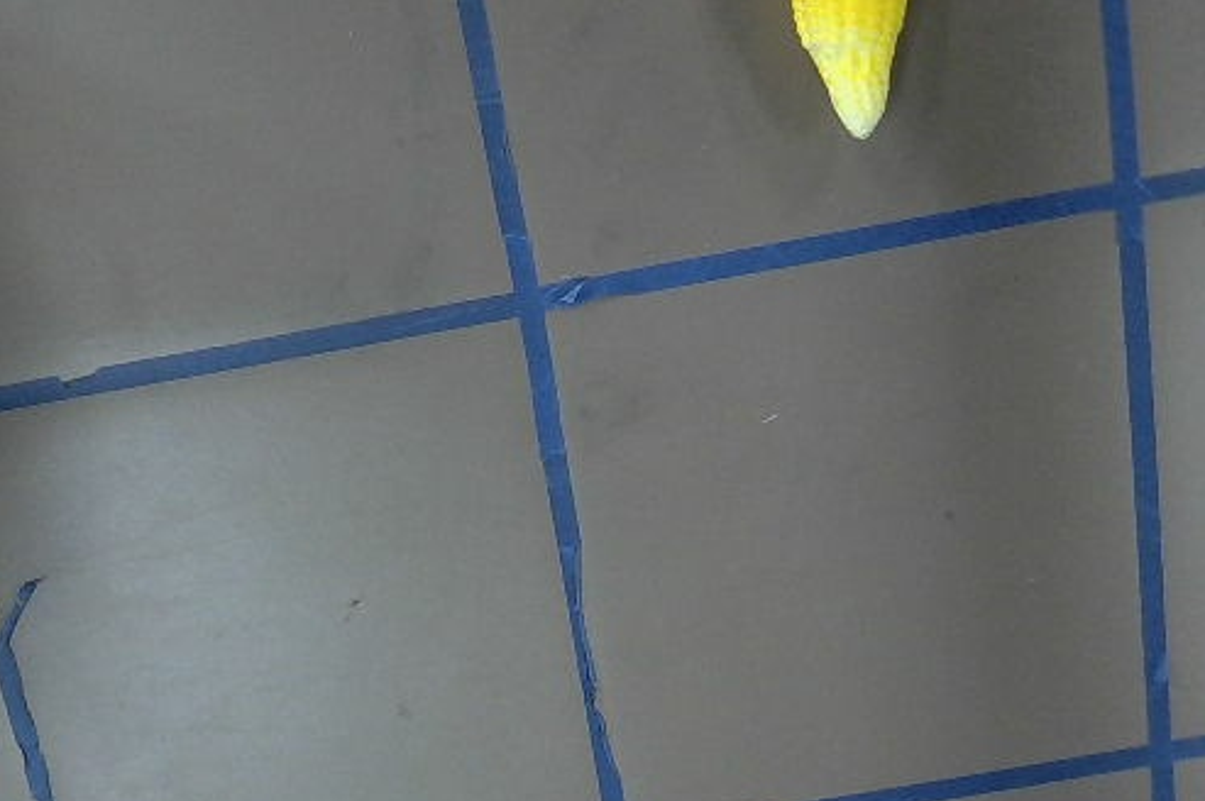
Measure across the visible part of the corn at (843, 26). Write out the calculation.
Real span ≈ 3.7 cm
Endpoints: (795, 26), (903, 26)
Apparent span = 903 - 795 = 108 px
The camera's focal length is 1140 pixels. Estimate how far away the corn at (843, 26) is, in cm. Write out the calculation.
Depth = focal length × real span / apparent span = 1140 × 3.7 / 108 = 39.1 cm
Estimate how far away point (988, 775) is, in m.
0.491
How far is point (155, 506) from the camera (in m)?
0.462
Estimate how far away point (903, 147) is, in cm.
43.1
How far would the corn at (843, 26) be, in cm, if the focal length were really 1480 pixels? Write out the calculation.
Depth = focal length × real span / apparent span = 1480 × 3.7 / 108 = 50.7 cm
